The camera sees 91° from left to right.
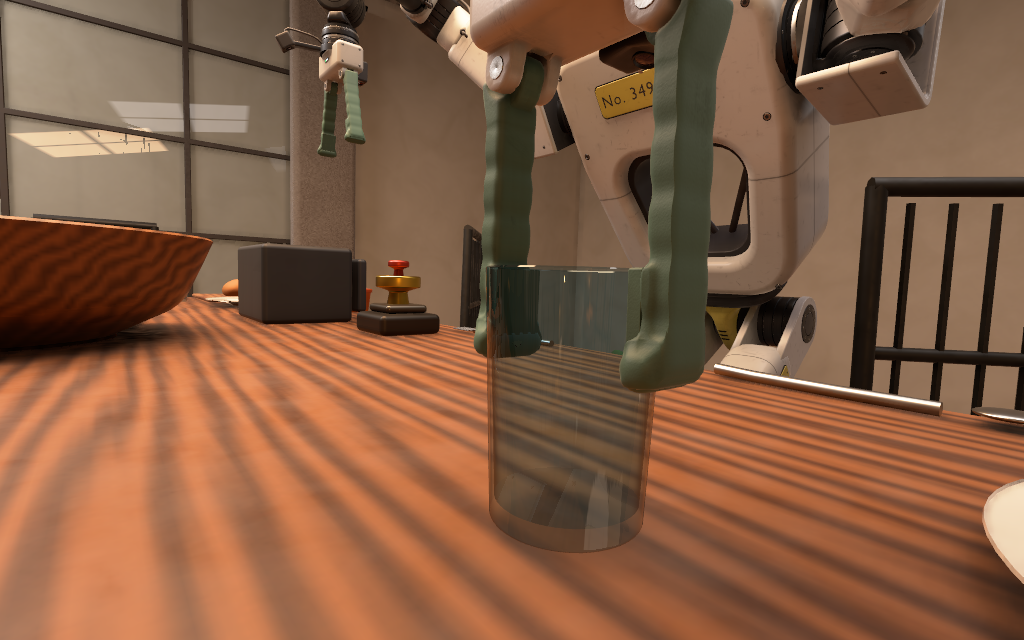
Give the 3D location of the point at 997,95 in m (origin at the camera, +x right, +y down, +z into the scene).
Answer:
(3.095, -1.431, 3.218)

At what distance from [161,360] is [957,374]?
444.2 centimetres

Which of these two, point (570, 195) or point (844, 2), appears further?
point (570, 195)

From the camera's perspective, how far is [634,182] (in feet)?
3.26

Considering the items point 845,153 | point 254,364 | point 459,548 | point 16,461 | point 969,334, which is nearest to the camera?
point 459,548

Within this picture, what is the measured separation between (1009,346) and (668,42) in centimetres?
436.7

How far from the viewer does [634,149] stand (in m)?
0.91

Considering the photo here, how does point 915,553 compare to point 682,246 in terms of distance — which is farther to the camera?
point 915,553

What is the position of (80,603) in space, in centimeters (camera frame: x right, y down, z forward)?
(-12.6, 8.3, 14.8)

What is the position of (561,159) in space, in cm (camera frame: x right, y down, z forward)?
(56.9, -184.5, 580.4)

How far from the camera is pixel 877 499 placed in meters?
0.24

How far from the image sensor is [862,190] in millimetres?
3800

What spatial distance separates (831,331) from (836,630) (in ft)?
14.91

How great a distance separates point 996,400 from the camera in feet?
10.69

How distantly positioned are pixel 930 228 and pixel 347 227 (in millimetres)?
4306

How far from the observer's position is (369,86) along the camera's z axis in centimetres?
432.9

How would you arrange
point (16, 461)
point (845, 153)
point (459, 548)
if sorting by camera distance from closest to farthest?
1. point (459, 548)
2. point (16, 461)
3. point (845, 153)

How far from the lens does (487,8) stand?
201 millimetres

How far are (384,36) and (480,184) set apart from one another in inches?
60.39

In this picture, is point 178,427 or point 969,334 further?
point 969,334

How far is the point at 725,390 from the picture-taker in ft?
1.56

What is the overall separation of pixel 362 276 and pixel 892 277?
4.05 metres

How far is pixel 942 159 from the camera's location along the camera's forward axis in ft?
11.27
